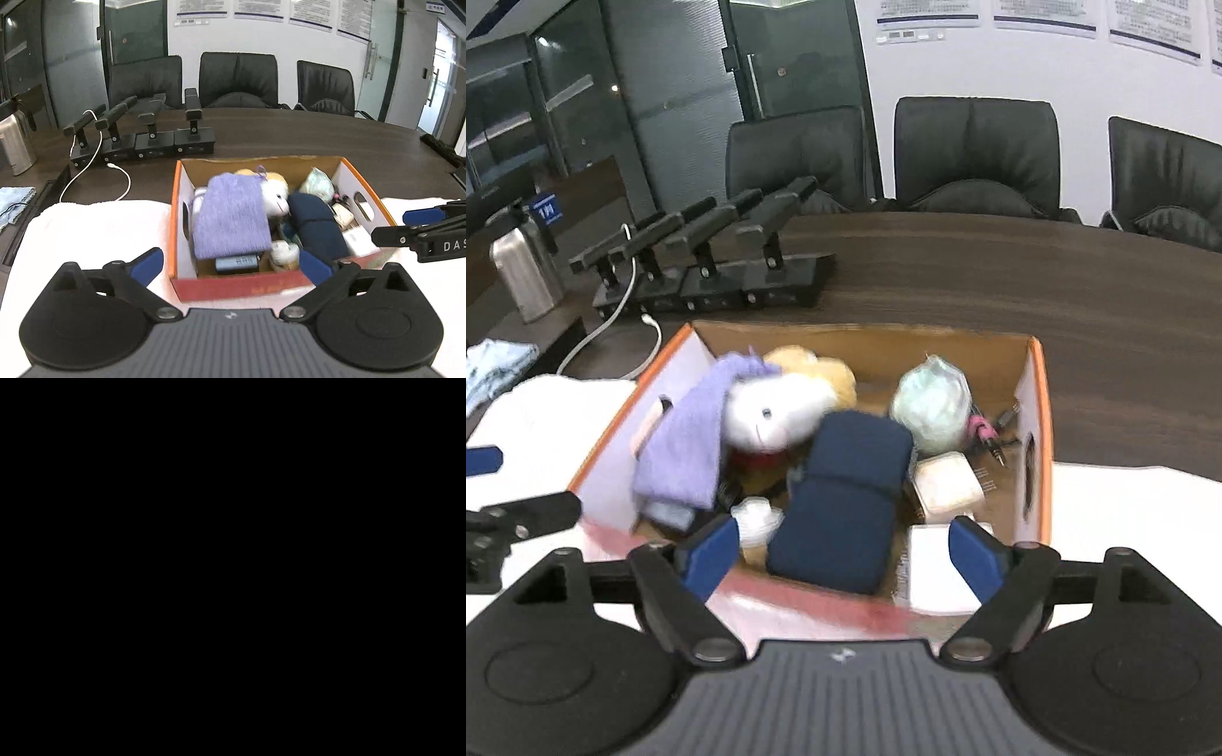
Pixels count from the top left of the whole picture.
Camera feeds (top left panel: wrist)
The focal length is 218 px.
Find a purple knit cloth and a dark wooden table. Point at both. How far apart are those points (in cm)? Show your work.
Purple knit cloth: at (230, 215), depth ≈ 27.5 cm
Dark wooden table: at (306, 136), depth ≈ 63.6 cm
Gap across the image ≈ 31.3 cm
Depth gap = 63.6 − 27.5 = 36.1 cm
Straight-line distance = √(gap across the image² + depth gap²) = √(31.3² + 36.1²) = 47.8 cm
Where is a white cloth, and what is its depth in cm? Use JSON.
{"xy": [96, 227], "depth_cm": 32.1}
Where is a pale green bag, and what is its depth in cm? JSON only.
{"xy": [317, 183], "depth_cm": 35.4}
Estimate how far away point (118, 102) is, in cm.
111.9
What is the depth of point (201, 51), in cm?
216.6
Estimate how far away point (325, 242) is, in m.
0.26
